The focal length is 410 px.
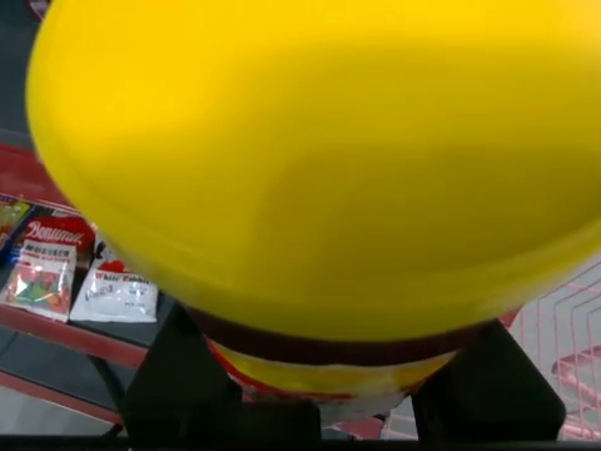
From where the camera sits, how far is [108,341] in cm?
61.6

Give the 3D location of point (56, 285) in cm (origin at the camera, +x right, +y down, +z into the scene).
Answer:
(-38.8, 9.5, 63.5)

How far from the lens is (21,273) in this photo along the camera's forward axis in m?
0.642

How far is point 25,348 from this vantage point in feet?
3.186

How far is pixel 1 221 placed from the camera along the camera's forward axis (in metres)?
0.687

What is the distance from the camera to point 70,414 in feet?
3.149

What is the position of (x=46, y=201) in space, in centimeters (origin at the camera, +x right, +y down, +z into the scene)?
(-18.3, -1.8, 28.7)

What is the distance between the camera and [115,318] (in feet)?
2.033

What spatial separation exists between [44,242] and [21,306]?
0.105 meters

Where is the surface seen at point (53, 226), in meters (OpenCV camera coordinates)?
(-0.417, 0.001, 0.673)

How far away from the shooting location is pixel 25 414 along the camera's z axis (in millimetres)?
958

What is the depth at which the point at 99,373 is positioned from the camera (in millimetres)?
944

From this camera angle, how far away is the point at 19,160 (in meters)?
0.277
